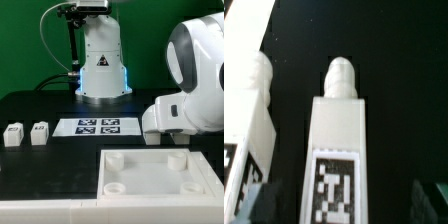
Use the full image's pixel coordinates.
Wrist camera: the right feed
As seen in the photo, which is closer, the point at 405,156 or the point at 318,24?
the point at 405,156

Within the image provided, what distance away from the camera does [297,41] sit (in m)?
0.157

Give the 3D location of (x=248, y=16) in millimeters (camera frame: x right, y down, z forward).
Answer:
(-96, -57, 170)

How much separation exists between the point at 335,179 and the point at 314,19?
0.392 feet

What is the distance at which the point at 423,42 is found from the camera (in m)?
0.151

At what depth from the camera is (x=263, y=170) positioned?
0.102 metres

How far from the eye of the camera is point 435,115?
0.404 ft

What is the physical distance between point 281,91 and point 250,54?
28 mm

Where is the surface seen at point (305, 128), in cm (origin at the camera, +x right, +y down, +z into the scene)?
(-2.5, 0.8, 12.2)

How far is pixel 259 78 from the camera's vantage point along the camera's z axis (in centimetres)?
11.1

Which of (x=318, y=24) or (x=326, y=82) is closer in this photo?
(x=326, y=82)

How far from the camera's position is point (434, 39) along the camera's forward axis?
0.152 metres

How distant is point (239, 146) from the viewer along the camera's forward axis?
8.5cm

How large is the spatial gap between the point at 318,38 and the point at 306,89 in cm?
3.8

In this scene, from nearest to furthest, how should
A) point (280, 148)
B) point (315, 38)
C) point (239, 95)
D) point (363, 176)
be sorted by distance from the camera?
point (363, 176) → point (239, 95) → point (280, 148) → point (315, 38)

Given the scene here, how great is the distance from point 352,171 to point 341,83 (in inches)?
1.41

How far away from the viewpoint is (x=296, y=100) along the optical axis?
0.132 meters
